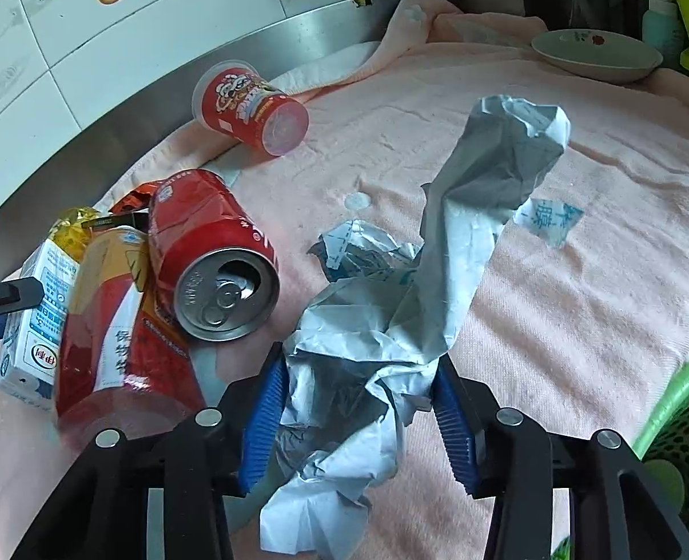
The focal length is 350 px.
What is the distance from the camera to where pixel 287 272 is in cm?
20.6

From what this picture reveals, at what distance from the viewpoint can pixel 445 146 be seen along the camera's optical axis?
24.7cm

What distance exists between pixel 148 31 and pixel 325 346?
18.43 inches

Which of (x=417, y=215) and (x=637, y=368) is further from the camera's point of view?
(x=417, y=215)

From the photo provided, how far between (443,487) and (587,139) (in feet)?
0.83

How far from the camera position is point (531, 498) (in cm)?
4.9

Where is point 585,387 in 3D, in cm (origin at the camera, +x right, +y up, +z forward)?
(9.4, -4.4, 11.0)

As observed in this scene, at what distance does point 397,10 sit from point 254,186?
0.38m

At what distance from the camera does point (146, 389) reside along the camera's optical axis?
11.1cm

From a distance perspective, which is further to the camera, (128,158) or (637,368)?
(128,158)

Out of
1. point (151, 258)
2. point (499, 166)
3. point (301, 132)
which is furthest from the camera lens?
point (301, 132)

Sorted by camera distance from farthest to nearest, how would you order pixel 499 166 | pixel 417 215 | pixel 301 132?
pixel 301 132 > pixel 417 215 > pixel 499 166

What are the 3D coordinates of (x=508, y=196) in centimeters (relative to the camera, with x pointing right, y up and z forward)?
(4.2, 2.1, 8.1)

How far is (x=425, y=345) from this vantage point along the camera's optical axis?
99mm

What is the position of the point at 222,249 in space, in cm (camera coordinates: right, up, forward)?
(-5.4, 1.3, 14.8)

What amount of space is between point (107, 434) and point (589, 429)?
0.505 ft

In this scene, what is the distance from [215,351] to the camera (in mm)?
181

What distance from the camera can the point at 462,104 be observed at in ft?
0.94

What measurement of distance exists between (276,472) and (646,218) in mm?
234

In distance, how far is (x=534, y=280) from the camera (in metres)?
0.15

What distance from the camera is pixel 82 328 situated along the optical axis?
128mm

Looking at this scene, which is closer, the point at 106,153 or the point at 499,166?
the point at 499,166

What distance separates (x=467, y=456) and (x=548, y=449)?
0.02m
